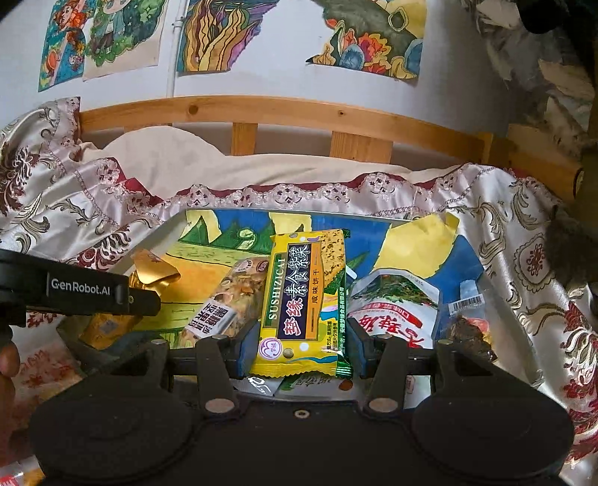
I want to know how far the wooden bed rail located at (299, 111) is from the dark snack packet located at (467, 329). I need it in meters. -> Around 0.450 m.
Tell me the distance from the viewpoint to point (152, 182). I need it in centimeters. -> Around 42.7 cm.
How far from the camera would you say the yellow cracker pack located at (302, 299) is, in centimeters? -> Around 15.0 cm.
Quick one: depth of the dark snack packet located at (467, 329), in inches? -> Around 7.0 in.
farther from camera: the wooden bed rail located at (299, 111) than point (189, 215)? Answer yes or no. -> Yes.
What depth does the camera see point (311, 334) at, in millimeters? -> Around 136 mm.
